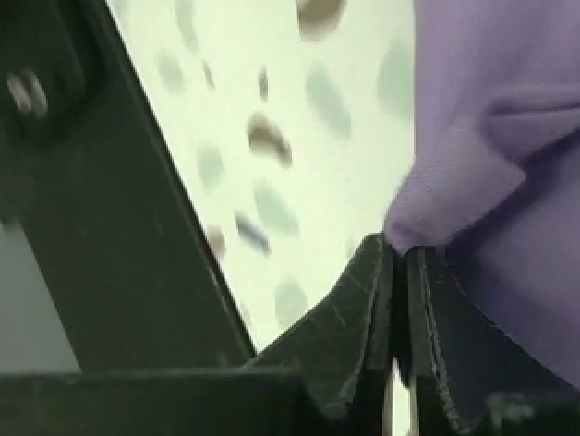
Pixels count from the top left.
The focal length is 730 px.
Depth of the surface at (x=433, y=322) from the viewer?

9.6 cm

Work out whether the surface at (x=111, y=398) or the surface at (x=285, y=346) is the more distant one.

The surface at (x=285, y=346)

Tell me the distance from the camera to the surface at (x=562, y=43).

14.2 cm

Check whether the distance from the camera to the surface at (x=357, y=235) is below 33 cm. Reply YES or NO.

YES

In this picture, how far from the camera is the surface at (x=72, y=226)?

31.6 cm

